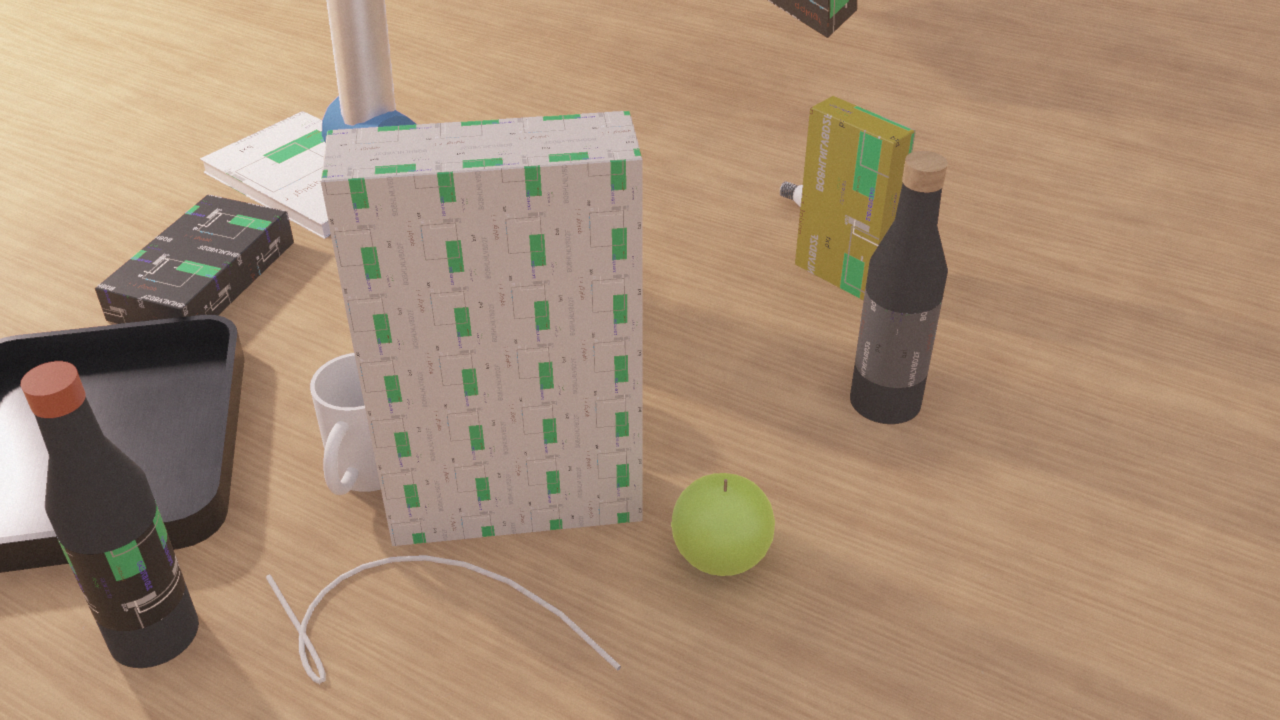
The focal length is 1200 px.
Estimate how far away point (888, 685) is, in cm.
79.9
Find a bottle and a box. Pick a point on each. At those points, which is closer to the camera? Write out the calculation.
Bottle: pixel (902, 300), depth ≈ 91.5 cm
Box: pixel (197, 262), depth ≈ 111.0 cm
Depths: 91.5 < 111.0
Closer to the camera: bottle
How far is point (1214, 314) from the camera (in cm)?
111.0
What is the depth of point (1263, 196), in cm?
126.7
